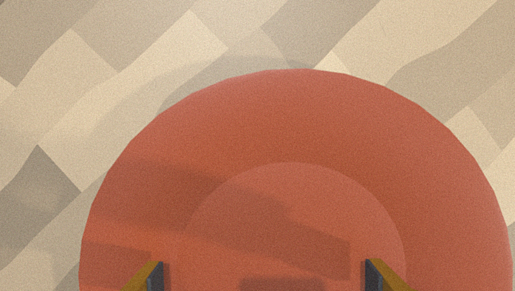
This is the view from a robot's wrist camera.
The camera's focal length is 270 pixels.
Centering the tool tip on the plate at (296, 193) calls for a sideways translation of 2 centimeters right.
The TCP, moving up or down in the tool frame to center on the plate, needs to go 4 centimeters up.
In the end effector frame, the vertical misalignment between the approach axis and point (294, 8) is 15 centimeters up.
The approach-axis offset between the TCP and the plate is 1 centimeter.
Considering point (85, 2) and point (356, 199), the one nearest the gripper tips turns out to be point (356, 199).
